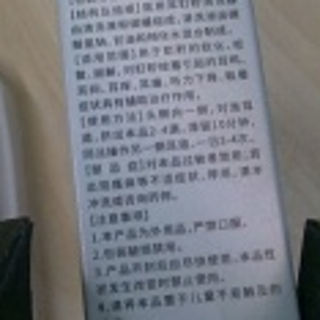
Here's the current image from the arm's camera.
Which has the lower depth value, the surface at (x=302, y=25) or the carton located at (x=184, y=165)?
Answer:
carton located at (x=184, y=165)
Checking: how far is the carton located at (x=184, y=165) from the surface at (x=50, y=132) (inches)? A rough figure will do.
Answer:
4
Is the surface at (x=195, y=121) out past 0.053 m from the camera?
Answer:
yes
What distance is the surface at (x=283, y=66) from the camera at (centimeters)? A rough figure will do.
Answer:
21
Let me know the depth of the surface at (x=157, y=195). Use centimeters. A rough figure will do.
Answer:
10
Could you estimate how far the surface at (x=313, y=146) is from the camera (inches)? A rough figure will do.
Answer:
8
